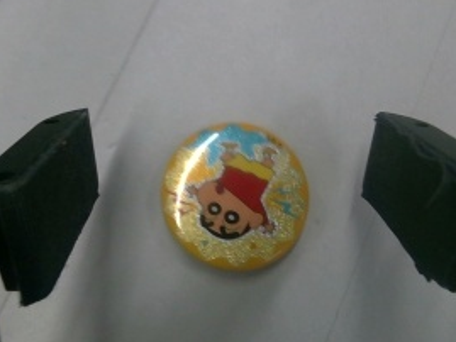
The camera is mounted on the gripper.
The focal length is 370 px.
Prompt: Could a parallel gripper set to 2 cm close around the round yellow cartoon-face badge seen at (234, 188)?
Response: no

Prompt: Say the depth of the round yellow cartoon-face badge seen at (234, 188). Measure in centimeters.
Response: 10.8 cm

